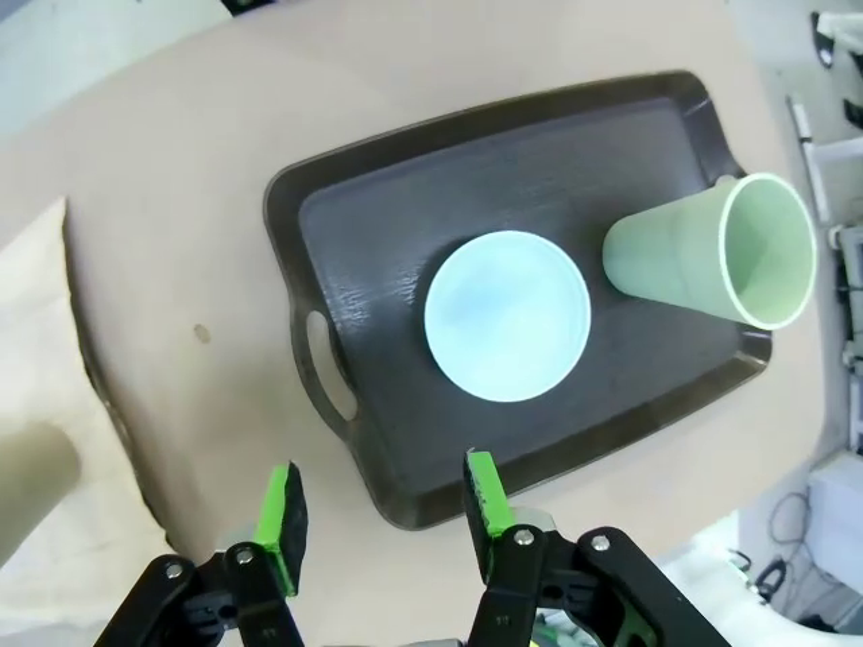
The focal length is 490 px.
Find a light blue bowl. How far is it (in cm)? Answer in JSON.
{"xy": [507, 303], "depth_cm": 31.8}
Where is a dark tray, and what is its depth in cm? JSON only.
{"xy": [367, 216], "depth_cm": 35.2}
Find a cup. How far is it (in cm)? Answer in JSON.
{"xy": [699, 248], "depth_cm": 23.4}
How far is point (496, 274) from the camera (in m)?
0.314
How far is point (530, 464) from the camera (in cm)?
38.2
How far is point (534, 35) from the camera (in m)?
0.351
